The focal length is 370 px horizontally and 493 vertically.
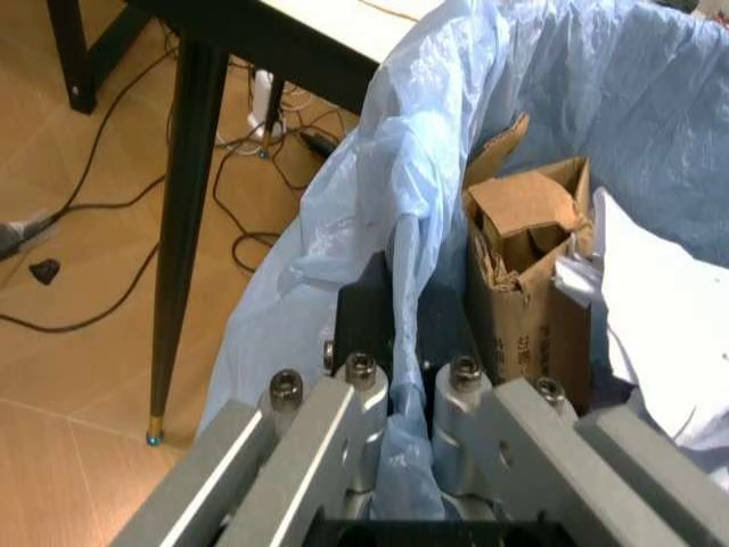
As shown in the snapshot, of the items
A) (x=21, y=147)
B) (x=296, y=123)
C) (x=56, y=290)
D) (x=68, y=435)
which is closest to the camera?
(x=68, y=435)

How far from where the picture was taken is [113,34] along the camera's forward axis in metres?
1.207

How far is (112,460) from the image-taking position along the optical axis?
0.743 meters

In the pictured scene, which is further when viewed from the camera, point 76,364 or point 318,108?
point 318,108

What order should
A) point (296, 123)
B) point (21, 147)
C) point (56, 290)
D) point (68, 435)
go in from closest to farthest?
point (68, 435)
point (56, 290)
point (21, 147)
point (296, 123)

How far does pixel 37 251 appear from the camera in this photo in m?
0.880

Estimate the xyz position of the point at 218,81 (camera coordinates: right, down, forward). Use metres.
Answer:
(-0.139, -0.141, 0.352)

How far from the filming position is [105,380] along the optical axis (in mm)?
805

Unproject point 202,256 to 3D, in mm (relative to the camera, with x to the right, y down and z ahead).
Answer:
(-449, -41, 1026)

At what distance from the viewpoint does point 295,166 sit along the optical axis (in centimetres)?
131.8

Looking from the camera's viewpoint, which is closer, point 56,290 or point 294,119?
point 56,290

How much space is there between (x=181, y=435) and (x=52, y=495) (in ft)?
0.734

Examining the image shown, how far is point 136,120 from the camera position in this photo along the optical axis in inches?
45.86

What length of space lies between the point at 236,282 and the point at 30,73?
2.688ft

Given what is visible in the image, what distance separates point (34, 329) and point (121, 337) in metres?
0.167

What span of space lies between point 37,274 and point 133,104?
53.4cm

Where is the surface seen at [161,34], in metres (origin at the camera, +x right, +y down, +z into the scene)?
(-0.765, -0.687, 1.383)

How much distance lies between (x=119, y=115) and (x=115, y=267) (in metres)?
0.448

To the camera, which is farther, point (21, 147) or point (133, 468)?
point (21, 147)

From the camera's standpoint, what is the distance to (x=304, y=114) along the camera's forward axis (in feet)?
4.835

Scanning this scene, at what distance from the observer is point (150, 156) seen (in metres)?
1.119

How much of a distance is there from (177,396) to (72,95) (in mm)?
768

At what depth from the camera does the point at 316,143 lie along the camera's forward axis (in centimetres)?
139.1
